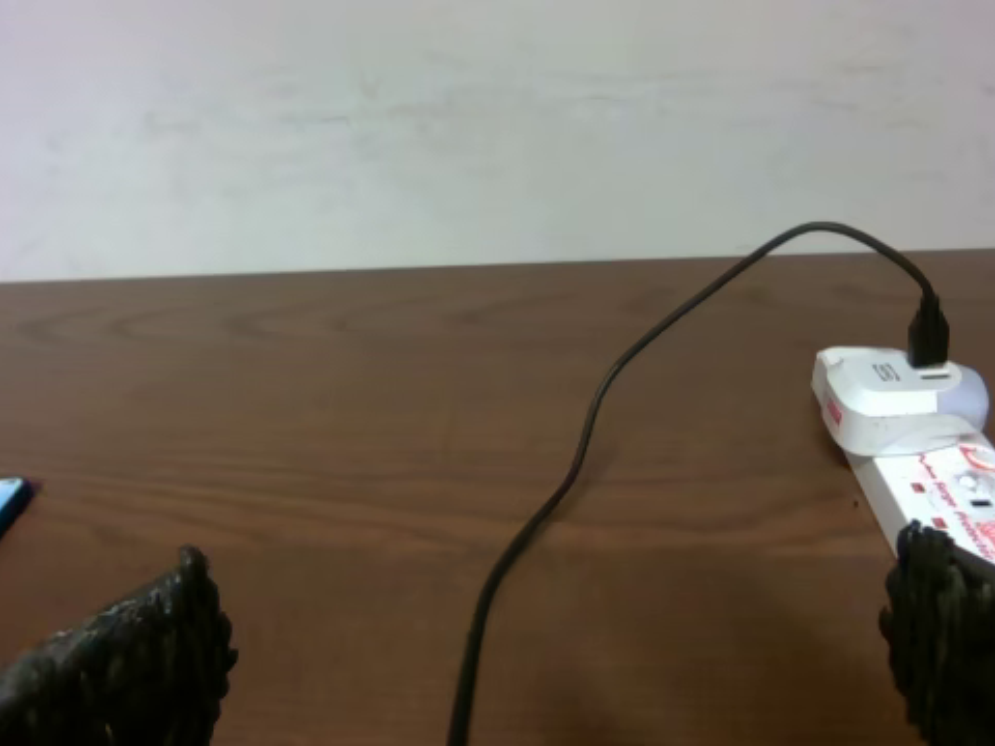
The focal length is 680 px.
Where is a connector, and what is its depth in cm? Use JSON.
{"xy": [929, 330], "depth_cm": 31.8}
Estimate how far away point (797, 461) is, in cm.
36.8
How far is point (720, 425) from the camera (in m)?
0.40
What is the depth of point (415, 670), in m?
0.28
